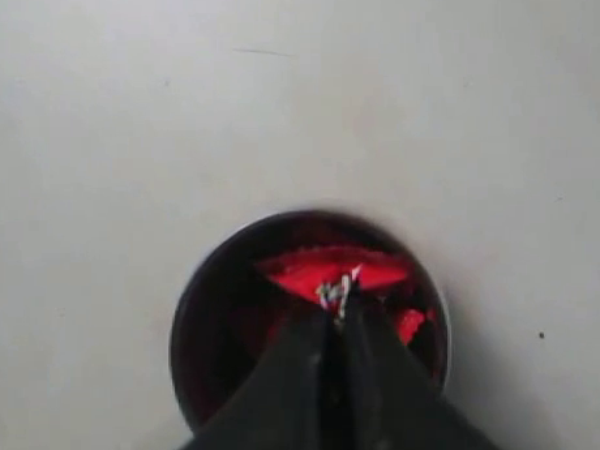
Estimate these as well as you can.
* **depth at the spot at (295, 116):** 0.237 metres.
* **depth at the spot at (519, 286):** 0.225 metres.
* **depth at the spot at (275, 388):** 0.086 metres.
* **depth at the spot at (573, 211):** 0.223 metres.
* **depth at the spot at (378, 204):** 0.232 metres.
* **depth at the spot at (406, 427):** 0.076 metres.
